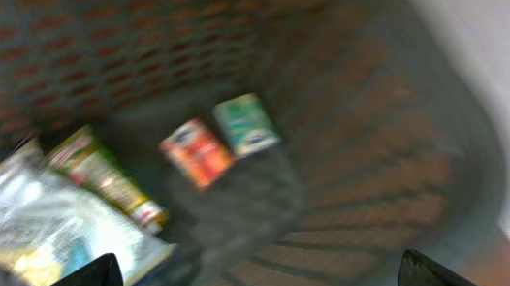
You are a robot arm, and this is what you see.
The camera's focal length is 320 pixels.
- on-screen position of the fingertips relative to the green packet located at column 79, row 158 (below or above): below
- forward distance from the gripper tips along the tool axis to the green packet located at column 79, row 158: 239 millimeters
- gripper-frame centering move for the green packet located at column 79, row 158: 201 millimeters left, then 81 millimeters down
